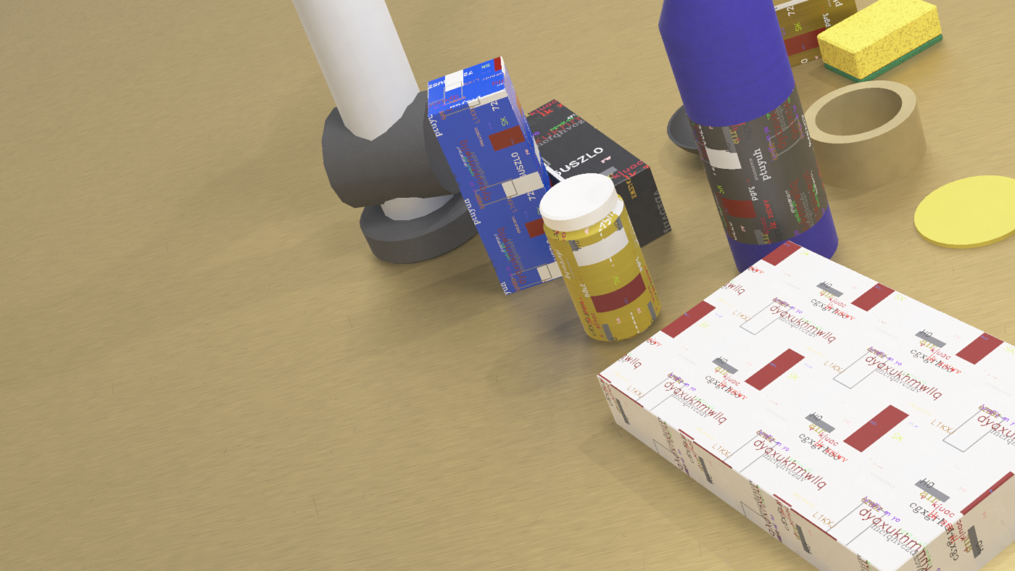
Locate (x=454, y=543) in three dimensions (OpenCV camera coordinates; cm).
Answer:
(-4.0, 19.2, 110.5)

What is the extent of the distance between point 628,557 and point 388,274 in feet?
1.67

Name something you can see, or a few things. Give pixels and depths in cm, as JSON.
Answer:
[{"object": "sponge", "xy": [879, 38], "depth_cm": 141.1}, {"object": "coaster", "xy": [968, 212], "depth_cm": 120.2}]

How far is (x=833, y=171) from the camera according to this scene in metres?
1.29

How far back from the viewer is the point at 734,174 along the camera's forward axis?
1169mm

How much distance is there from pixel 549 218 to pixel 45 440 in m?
0.58

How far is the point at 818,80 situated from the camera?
4.799ft

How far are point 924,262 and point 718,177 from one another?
17.7 centimetres

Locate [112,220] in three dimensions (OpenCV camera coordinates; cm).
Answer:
(-47.3, -7.8, 177.6)

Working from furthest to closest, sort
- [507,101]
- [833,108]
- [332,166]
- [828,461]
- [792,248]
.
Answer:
1. [332,166]
2. [833,108]
3. [507,101]
4. [792,248]
5. [828,461]

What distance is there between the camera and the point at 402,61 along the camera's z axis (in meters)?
1.39

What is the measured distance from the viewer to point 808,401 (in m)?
1.02

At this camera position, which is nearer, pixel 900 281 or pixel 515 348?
pixel 900 281

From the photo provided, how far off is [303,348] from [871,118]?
56.5cm

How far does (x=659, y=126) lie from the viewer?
150.0 cm

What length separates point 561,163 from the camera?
1.36 m

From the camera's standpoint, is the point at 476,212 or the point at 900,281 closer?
the point at 900,281

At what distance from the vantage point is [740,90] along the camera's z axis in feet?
3.68
